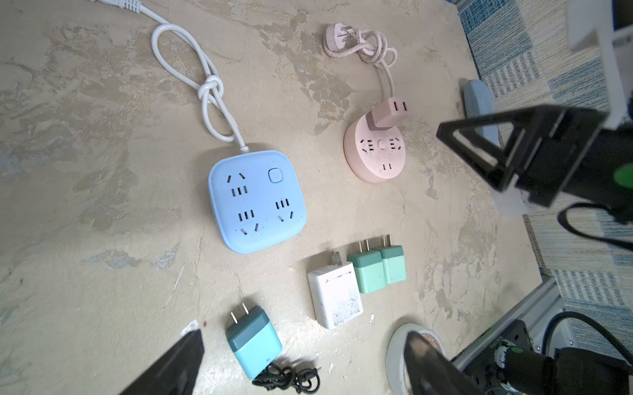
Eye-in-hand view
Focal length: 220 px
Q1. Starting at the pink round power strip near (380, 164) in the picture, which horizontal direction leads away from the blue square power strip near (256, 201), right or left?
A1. right

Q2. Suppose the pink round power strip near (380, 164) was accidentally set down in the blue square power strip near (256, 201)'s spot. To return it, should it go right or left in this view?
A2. right

